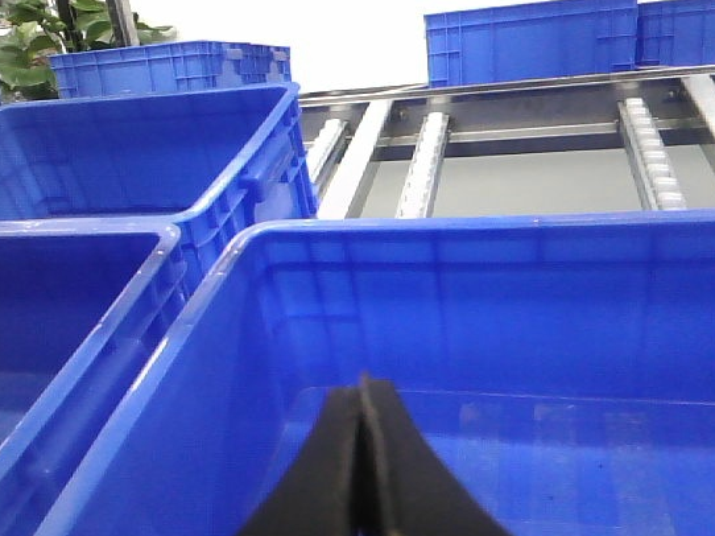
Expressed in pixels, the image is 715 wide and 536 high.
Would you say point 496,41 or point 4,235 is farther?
point 496,41

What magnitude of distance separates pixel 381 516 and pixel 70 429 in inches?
12.88

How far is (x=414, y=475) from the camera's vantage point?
0.272 ft

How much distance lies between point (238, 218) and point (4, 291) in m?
0.210

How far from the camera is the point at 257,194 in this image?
2.012ft

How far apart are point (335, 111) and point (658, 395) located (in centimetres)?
76.9

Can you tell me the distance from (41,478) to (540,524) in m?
0.303

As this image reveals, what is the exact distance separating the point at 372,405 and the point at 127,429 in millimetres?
260

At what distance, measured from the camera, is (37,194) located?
0.902 metres

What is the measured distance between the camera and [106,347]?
39.1cm

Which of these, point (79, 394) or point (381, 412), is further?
point (79, 394)

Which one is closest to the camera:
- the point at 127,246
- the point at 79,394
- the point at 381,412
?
the point at 381,412

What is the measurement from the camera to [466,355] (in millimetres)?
504

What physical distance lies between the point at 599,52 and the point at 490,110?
0.427 m

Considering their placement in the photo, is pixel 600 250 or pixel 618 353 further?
pixel 618 353

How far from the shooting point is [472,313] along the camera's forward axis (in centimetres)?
47.9

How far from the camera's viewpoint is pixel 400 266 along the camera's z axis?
0.467 m

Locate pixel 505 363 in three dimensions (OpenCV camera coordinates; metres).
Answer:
(0.113, 0.073, 0.501)

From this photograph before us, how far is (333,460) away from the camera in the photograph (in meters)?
0.087

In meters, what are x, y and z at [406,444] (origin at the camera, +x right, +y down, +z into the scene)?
(0.007, 0.024, 0.091)

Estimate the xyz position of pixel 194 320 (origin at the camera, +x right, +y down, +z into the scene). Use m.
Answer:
(-0.100, 0.032, 0.397)

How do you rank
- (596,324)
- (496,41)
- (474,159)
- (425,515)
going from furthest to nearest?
(496,41) > (474,159) > (596,324) > (425,515)

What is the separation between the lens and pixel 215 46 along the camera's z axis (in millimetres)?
1571
